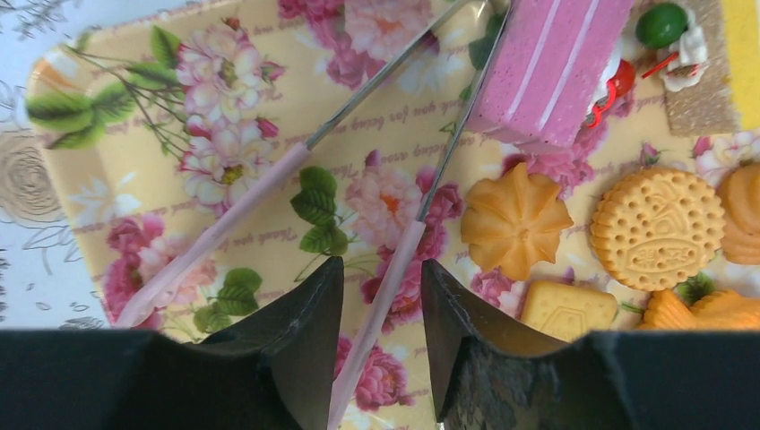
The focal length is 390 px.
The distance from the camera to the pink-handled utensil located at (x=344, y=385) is 16.5 cm.
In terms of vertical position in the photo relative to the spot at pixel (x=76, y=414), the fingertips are further up.
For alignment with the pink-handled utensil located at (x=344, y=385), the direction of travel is left.
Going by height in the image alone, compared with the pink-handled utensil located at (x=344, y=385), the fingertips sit higher.
